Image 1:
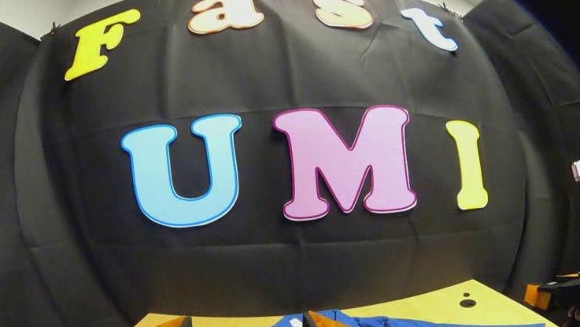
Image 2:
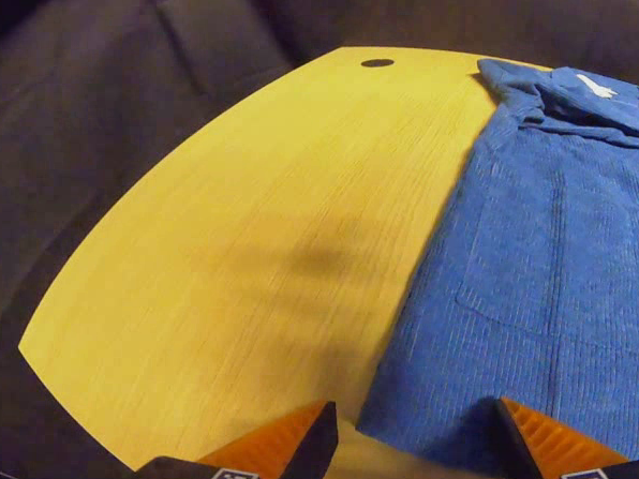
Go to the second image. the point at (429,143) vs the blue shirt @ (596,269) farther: the point at (429,143)
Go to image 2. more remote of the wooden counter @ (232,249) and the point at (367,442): the wooden counter @ (232,249)
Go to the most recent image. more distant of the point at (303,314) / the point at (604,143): the point at (604,143)
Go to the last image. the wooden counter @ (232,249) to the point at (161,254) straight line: 70 mm
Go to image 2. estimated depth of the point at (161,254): 258 mm
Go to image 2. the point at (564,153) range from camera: 232 mm
